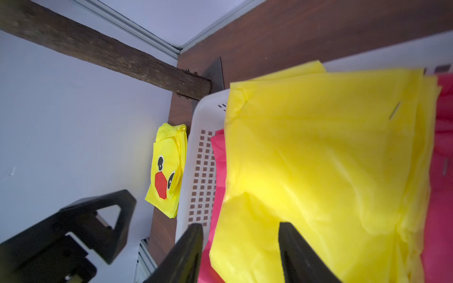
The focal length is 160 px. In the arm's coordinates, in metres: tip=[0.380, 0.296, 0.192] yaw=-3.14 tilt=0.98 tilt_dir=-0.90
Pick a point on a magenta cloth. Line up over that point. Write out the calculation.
Magenta cloth: pixel (208, 270)
Spot straight below the gripper: (296, 215)
Gap right in the image ~ -0.124 m
Gap up in the image ~ -0.080 m
Image right, in the arm's axes = (cos(yaw), sin(yaw)) = (cos(-3.14), sin(-3.14)) = (-1.000, -0.002)
Image up, in the arm's axes = (-sin(yaw), cos(yaw)) = (0.002, -1.000)
Move = gap right * image right + gap up * image up = -0.124 * (-1.000, -0.002) + (-0.080) * (0.002, -1.000) = (0.124, 0.080) m
Target = tip + move = (0.380, 0.296) + (0.124, 0.080) = (0.504, 0.376) m
Length of the move = sqrt(0.124**2 + 0.080**2) = 0.148 m
Lined up before moving (within 0.02 m)? 0.148 >= 0.02, so no
